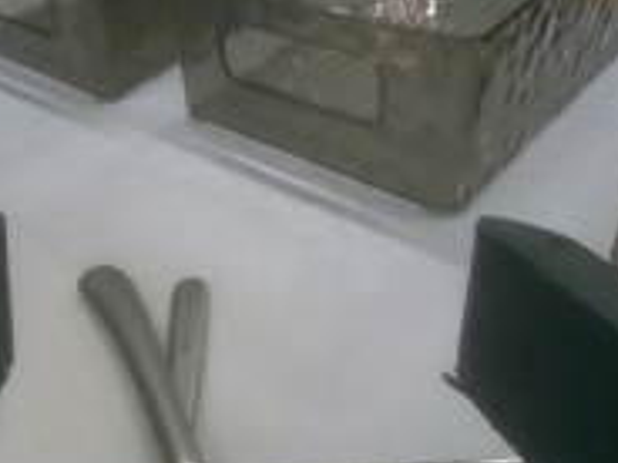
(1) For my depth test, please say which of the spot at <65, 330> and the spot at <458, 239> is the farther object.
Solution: The spot at <458, 239>.
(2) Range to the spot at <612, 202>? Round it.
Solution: ~31 cm.
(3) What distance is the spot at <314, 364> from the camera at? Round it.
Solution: ~25 cm.
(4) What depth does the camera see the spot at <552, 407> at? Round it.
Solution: ~9 cm.
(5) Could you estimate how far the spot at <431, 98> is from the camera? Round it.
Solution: ~28 cm.
